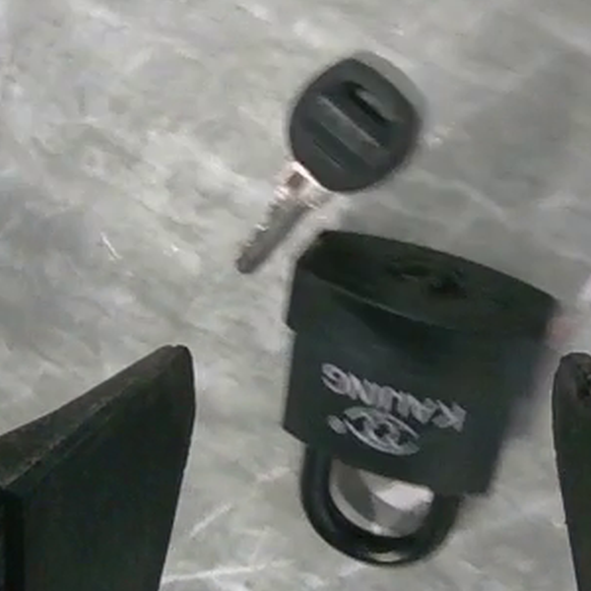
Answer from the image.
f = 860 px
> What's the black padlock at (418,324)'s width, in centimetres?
I'd put it at 5.0 cm.
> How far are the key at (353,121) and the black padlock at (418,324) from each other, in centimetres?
Roughly 4.7 cm.
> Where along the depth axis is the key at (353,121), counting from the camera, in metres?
That's 0.187 m.
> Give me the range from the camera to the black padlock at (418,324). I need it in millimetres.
177 mm.
